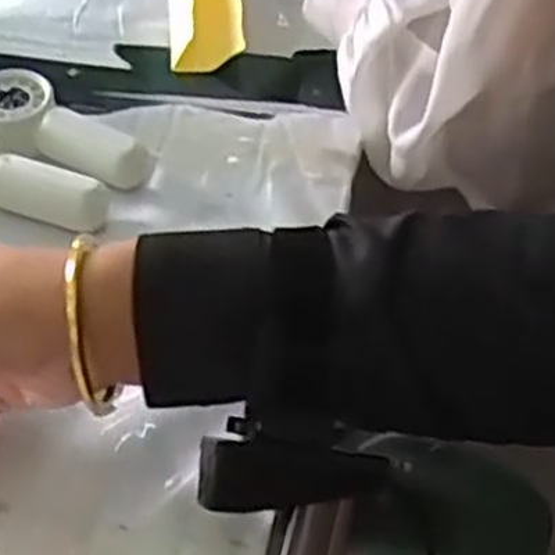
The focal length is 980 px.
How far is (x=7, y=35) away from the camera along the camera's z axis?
682 millimetres

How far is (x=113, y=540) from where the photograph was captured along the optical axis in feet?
1.30

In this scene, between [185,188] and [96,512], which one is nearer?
[96,512]

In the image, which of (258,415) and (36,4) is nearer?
(258,415)

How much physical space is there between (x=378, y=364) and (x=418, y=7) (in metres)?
0.28

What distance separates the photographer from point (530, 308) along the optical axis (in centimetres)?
33.7

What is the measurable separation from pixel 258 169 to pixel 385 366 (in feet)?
0.85

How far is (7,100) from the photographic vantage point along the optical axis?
575mm

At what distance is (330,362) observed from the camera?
348mm

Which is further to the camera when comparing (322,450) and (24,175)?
(24,175)

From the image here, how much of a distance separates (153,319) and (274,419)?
0.202 ft

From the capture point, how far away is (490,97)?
0.54m

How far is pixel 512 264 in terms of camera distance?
34.3cm

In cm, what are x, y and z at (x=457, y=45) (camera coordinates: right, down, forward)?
(9.5, -12.3, 51.9)

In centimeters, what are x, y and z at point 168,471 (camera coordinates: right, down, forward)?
(-4.7, 8.3, 41.9)

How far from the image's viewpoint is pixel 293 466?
0.38 m

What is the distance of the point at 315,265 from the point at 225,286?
0.111 ft

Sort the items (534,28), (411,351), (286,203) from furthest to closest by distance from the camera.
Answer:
1. (286,203)
2. (534,28)
3. (411,351)

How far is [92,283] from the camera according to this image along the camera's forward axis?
13.61 inches

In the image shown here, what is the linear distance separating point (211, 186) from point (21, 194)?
0.358ft

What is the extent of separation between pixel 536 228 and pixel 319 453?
117 millimetres

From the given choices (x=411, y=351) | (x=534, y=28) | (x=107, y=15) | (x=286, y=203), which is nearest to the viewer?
(x=411, y=351)

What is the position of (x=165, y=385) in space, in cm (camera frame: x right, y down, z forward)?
(-4.2, 4.0, 36.3)
